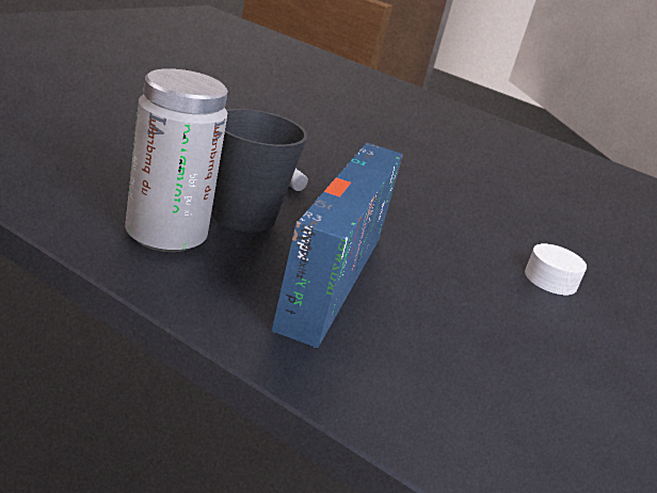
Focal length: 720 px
Query: For this image, is the box near x=335, y=244 less than 300 millimeters away from the camera? (Y/N)
Result: N
Query: Let me know the depth of the jar near x=175, y=159. I need it in millimeters.
Result: 535 millimeters
Query: In this picture, how far from the camera is the spot at x=381, y=209? I need it in millimeters.
Result: 612 millimeters
